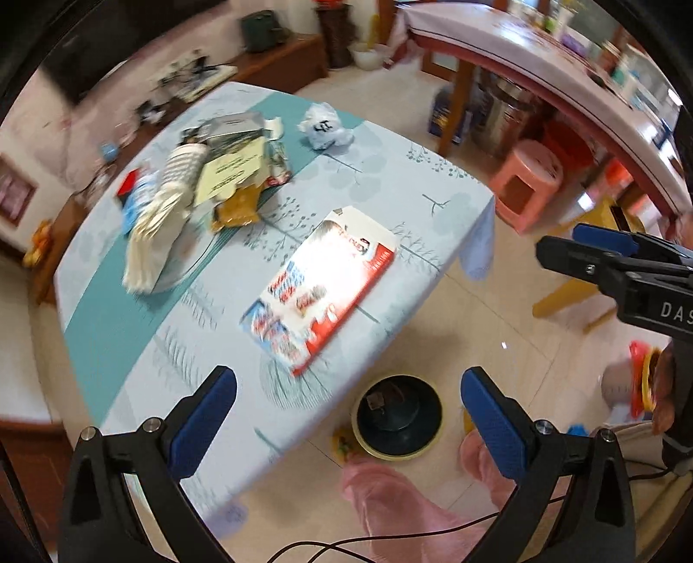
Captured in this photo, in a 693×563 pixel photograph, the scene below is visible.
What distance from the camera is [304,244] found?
0.281 m

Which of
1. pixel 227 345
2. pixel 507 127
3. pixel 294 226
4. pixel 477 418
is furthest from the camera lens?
pixel 507 127

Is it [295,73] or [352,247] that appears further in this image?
[295,73]

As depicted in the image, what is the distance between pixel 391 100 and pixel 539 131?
0.904 metres

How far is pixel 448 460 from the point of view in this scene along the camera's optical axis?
2.491ft

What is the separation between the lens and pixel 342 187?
31.8 centimetres

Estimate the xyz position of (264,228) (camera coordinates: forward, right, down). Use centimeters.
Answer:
(31.1, -9.9, -8.0)

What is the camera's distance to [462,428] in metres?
0.791

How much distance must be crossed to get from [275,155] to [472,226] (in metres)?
0.267

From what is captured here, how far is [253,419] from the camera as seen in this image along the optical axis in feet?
0.807

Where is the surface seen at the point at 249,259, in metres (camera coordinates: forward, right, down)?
(0.300, -0.114, -0.040)

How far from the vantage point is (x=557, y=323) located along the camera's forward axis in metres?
0.858

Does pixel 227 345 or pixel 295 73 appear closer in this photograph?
pixel 227 345

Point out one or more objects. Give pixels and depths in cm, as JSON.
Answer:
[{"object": "red-and-white box", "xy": [321, 286], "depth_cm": 27.5}, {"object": "table", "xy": [390, 182], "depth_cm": 31.3}]

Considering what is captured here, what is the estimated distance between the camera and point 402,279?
0.904 feet

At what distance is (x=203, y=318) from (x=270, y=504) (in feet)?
3.000

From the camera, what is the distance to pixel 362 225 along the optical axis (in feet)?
0.950

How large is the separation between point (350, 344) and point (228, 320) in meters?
0.139
